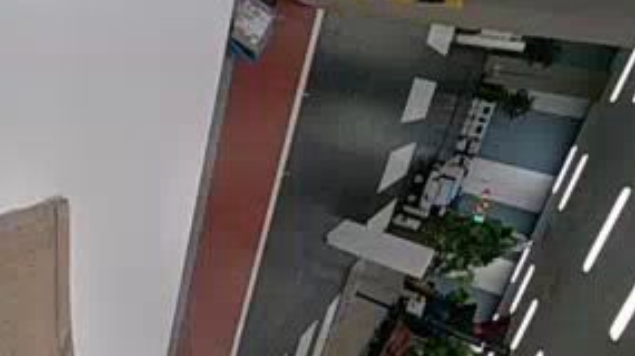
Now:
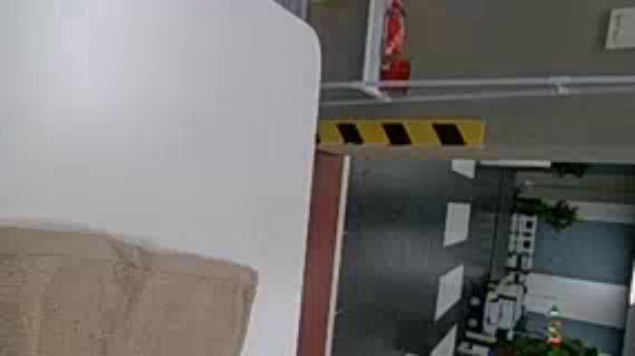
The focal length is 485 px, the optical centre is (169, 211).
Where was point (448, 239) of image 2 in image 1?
[407, 115]
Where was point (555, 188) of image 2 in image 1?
[521, 75]
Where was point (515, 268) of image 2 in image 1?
[463, 151]
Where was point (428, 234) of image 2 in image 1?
[388, 109]
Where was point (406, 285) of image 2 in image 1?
[357, 157]
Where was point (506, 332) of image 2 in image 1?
[439, 209]
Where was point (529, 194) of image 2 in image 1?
[494, 80]
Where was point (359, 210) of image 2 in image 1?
[323, 76]
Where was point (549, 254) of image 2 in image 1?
[496, 141]
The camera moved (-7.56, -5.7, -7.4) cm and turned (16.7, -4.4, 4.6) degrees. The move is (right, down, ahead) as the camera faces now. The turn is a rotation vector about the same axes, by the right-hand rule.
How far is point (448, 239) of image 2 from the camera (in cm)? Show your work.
Match in image 1: (407, 115)
Lens distortion: small
Corrected for the turn = (407, 115) rotated by (-16.7, 4.4, -4.6) degrees = (447, 236)
Shift in y = 236 - 239 = -3 px, too small to triangulate
Depth ≈ 610.5 cm
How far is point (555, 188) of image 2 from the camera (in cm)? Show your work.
Match in image 1: (521, 75)
Lens distortion: small
Corrected for the turn = (521, 75) rotated by (-16.7, 4.4, -4.6) degrees = (556, 187)
Shift in x = 556 - 555 = 1 px, too small to triangulate
Depth ≈ 1139.9 cm
